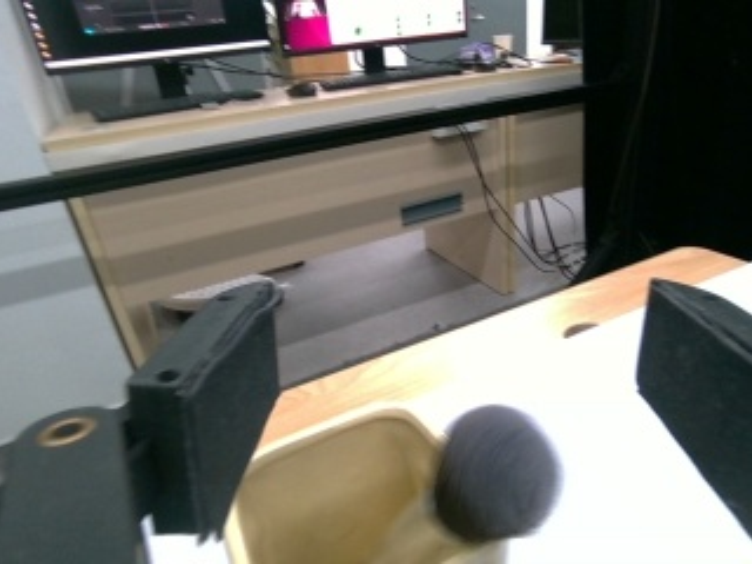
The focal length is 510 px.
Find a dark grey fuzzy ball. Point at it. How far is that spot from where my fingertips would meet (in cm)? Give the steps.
Where the fingertips would meet: at (448, 315), depth ≈ 11.4 cm
Dark grey fuzzy ball: at (494, 471), depth ≈ 12.9 cm
Ahead = object depth − fingertip depth = 12.9 − 11.4 = 1.5 cm
Right of the fingertips ≈ 1.3 cm
Down from the fingertips ≈ 4.1 cm
Total distance = √(ahead² + right² + down²) = √(1.5² + 1.3² + 4.1²) = 4.6 cm
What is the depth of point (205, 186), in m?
1.254
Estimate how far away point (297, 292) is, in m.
1.969
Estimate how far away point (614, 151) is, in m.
1.399
